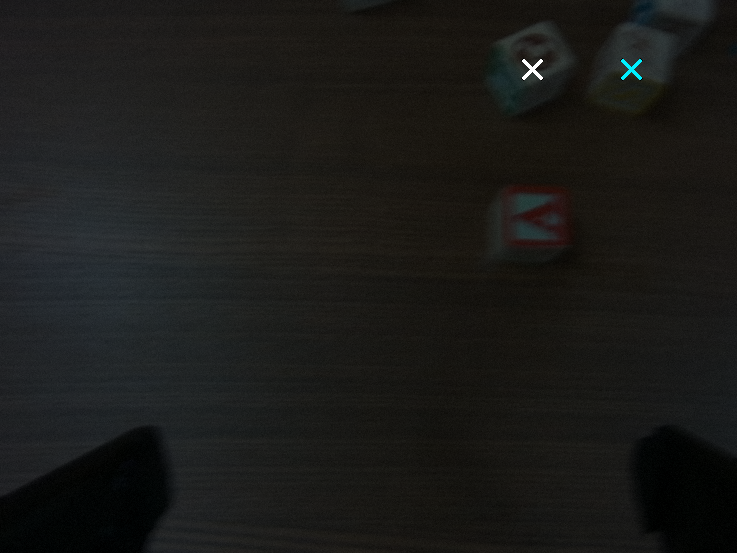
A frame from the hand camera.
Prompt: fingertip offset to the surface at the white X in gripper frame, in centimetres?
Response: Right 6.0 cm; up 5.6 cm; forward 19.3 cm.

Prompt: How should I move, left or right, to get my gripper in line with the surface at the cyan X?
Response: Right.

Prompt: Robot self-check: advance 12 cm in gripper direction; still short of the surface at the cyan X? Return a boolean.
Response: True

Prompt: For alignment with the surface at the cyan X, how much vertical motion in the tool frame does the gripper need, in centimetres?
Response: Up 5.7 cm.

